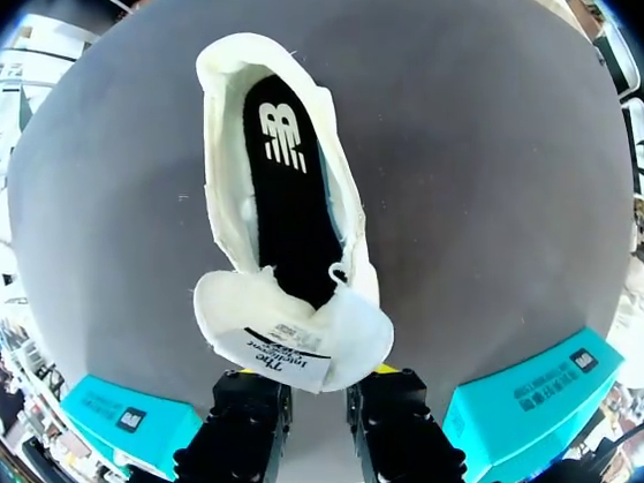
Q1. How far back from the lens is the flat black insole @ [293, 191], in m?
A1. 0.176

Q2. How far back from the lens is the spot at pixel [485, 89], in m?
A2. 0.182

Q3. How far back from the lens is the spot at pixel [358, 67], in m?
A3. 0.187

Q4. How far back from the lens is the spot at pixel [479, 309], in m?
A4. 0.236

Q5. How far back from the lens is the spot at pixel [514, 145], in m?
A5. 0.194

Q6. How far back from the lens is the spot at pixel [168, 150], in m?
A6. 0.208

